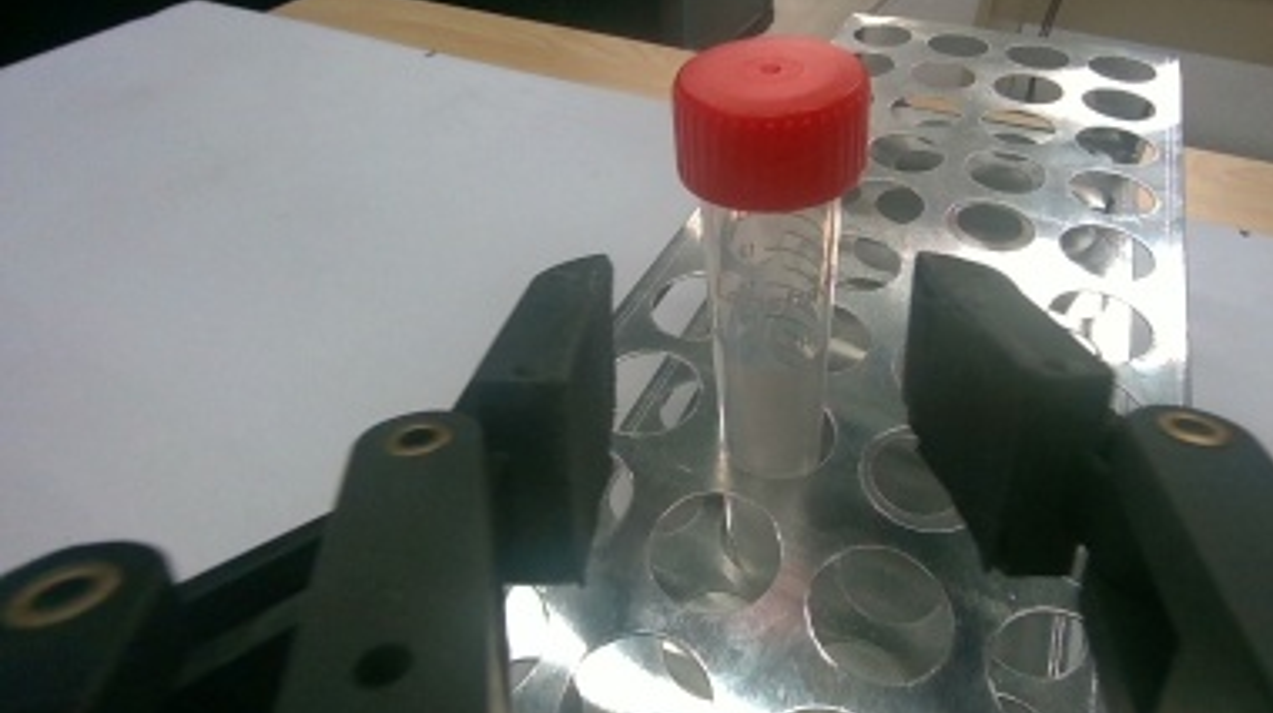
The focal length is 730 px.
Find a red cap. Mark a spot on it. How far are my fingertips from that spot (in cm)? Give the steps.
Where the fingertips would meet: pixel (767, 363), depth ≈ 11.2 cm
Red cap: pixel (772, 98), depth ≈ 6.3 cm
Forward = object depth − fingertip depth = 6.3 − 11.2 = -4.9 cm
Right of the fingertips ≈ -0.3 cm
Down from the fingertips ≈ -2.6 cm
Straight-line distance = √(forward² + right² + down²) = √((-4.9)² + (-0.3)² + (-2.6)²) = 5.6 cm
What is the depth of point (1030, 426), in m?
0.070
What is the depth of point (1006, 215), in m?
0.161
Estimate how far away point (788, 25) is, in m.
2.247
